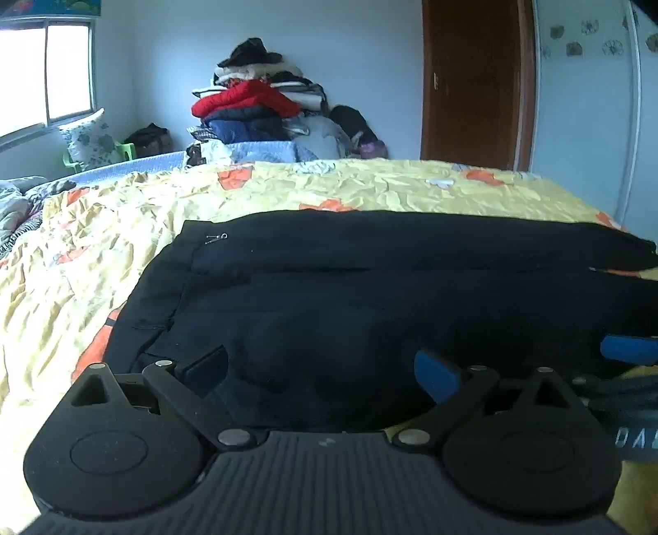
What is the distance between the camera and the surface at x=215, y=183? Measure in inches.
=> 24 in
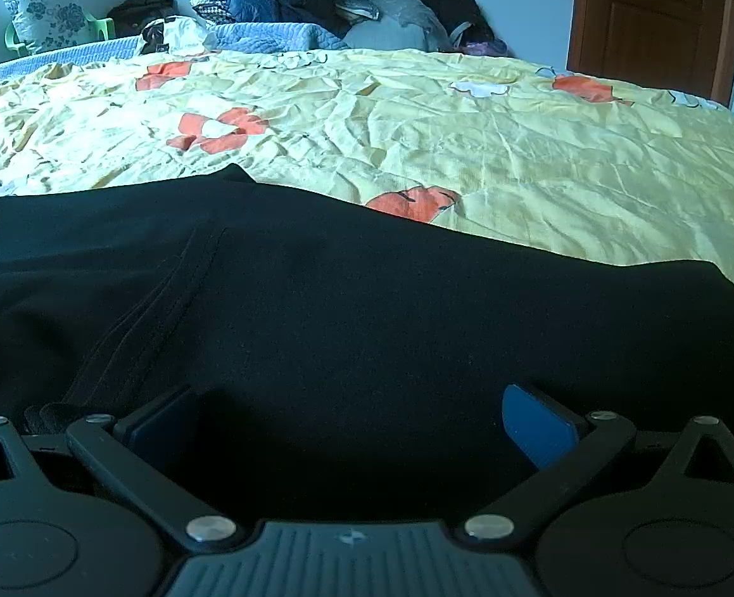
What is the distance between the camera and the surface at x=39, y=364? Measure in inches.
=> 6 in
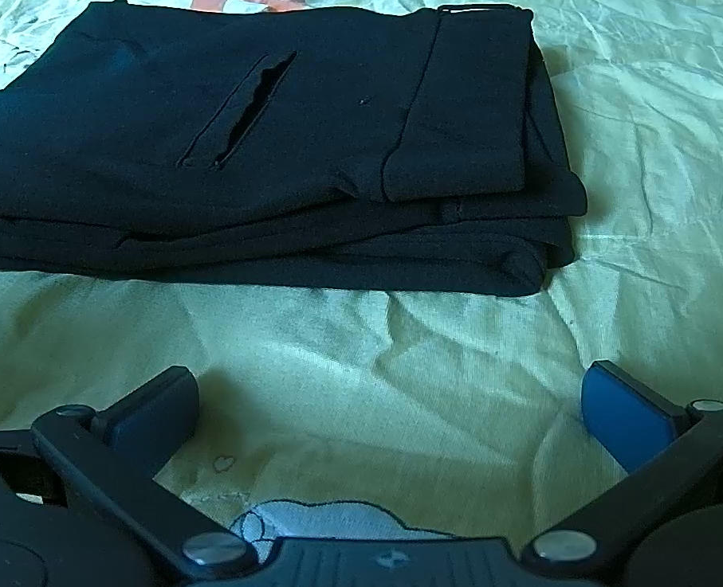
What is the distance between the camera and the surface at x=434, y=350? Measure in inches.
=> 6 in
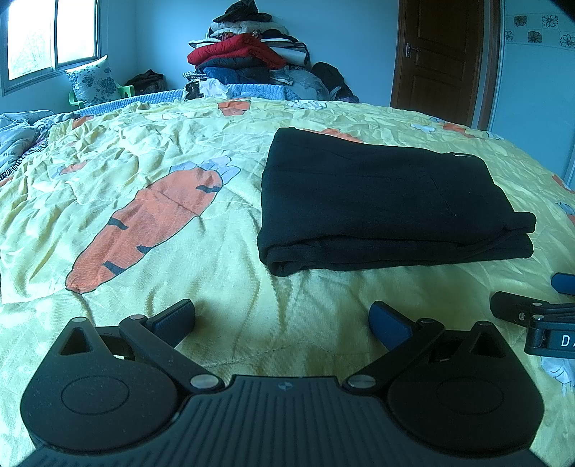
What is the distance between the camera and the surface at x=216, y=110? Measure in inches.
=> 22 in
